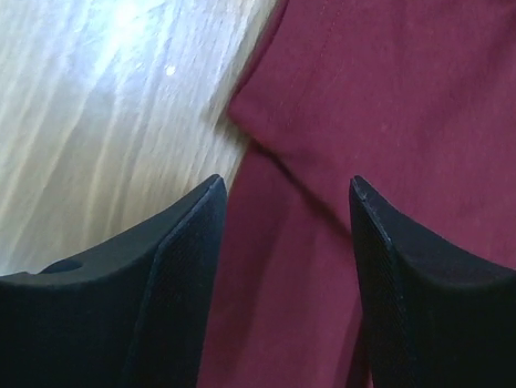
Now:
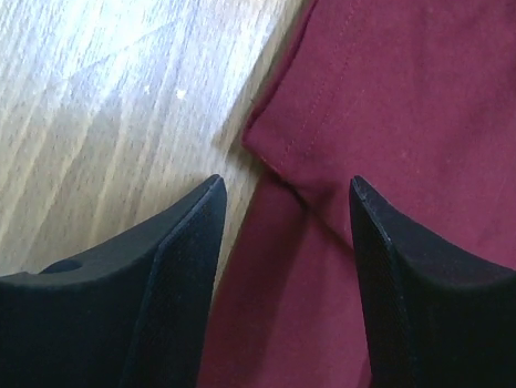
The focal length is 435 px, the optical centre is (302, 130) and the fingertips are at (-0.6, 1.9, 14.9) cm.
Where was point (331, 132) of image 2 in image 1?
[312, 105]
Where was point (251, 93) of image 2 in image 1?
[238, 69]
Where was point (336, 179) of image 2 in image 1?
[317, 149]
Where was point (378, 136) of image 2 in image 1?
[358, 110]
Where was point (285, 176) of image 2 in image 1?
[268, 146]
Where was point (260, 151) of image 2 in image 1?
[244, 122]
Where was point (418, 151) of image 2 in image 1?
[398, 124]
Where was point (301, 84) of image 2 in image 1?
[282, 60]
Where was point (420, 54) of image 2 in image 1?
[399, 33]
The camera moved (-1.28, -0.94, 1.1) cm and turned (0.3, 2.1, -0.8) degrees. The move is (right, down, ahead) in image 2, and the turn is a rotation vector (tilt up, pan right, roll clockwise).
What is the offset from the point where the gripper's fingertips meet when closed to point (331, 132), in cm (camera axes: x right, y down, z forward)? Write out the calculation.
Same point in image 1: (312, 105)
Lens distortion: small
Corrected for the turn = (312, 105) rotated by (-0.3, -2.1, 0.8) degrees = (296, 107)
Shift in x = 296 - 331 = -35 px
Pixels from centre = 296 - 302 = -6 px
Depth = (focal length * move right - pixels from centre * move ahead) / shift = (435 * (-1.28) - (-6) * 1.1) / (-35) = (-556.8 - (-6.6)) / (-35) = -550.2 / (-35) = 15.7 cm
Right of the camera = (x - centre x) * depth / focal length = (331 - 302) * 15.7 / 435 = 1.0 cm
Down from the camera = (y - centre y) * depth / focal length = (132 - 130) * 15.7 / 435 = 0.1 cm
From the fingertips = (right, down, depth) - fingertips = (1.0, 0.1, 15.7) - (-0.6, 1.9, 14.9) = (1.6, -1.8, 0.8) cm
Is that point where the fingertips would close? no
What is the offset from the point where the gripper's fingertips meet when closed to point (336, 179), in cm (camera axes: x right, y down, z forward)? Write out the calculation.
Same point in image 1: (317, 149)
Lens distortion: small
Corrected for the turn = (317, 149) rotated by (-0.3, -2.1, 0.8) degrees = (301, 151)
Shift in x = 301 - 336 = -35 px
Pixels from centre = 301 - 302 = -1 px
Depth = (focal length * move right - pixels from centre * move ahead) / shift = (435 * (-1.28) - (-1) * 1.1) / (-35) = (-556.8 - (-1.1)) / (-35) = -555.7 / (-35) = 15.9 cm
Right of the camera = (x - centre x) * depth / focal length = (336 - 302) * 15.9 / 435 = 1.2 cm
Down from the camera = (y - centre y) * depth / focal length = (179 - 130) * 15.9 / 435 = 1.8 cm
From the fingertips = (right, down, depth) - fingertips = (1.2, 1.8, 15.9) - (-0.6, 1.9, 14.9) = (1.8, -0.1, 1.0) cm
Is that point where the fingertips would close? maybe
